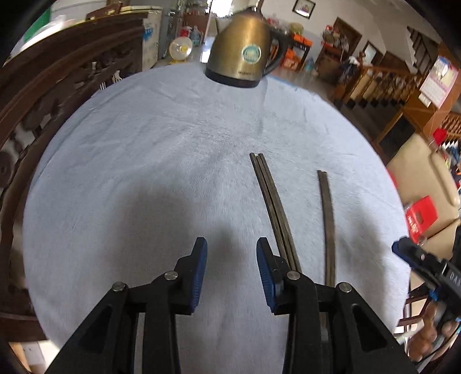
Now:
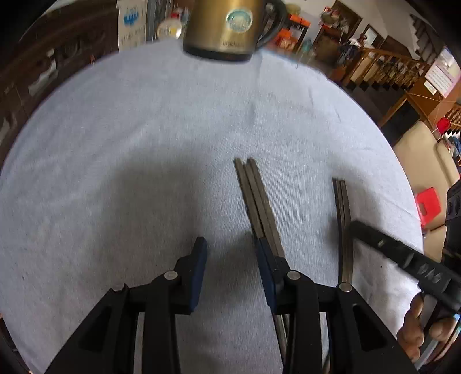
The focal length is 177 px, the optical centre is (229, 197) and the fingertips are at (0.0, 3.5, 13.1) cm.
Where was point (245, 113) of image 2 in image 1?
[256, 126]
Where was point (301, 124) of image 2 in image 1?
[295, 134]
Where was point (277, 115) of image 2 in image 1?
[277, 128]
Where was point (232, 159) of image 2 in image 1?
[248, 153]
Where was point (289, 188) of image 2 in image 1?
[284, 176]
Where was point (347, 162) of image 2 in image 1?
[330, 161]
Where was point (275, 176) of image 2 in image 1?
[275, 166]
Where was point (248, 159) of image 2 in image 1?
[259, 153]
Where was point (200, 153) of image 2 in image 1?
[224, 150]
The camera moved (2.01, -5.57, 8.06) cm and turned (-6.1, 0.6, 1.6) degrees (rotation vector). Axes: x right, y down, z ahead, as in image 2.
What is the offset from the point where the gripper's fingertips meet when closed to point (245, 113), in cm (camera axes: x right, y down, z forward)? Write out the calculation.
Match in image 1: (256, 126)
Lens distortion: small
With the camera's turn undone = (256, 126) rotated by (6.1, -0.6, -1.6) degrees = (253, 102)
Shift in y = 102 - 113 = -11 px
Pixels from centre = 102 - 197 = -95 px
Depth = (focal length · move down - pixels from centre · move ahead) / shift = (177 · (-5.57) - (-95) · 8.06) / (-11) = (-985.89 - (-765.7)) / (-11) = -220.19 / (-11) = 20.0 cm
Right of the camera ≈ 2.0 cm
Down from the camera ≈ -10.4 cm
Offset = (right, down, depth) - fingertips = (2.0, -10.4, 20.0) - (0.0, 3.5, 13.1) = (2.0, -13.9, 6.9) cm
If I closed now, would that point be between the fingertips? no
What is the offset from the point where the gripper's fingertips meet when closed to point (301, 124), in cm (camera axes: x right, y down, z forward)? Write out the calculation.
Match in image 1: (295, 134)
Lens distortion: too large to triangulate
Estimated depth ≈ 22.3 cm
Right of the camera ≈ 10.2 cm
Down from the camera ≈ -10.5 cm
Offset = (right, down, depth) - fingertips = (10.2, -10.5, 22.3) - (0.0, 3.5, 13.1) = (10.2, -14.0, 9.2) cm
If I closed now, would that point be between the fingertips? no
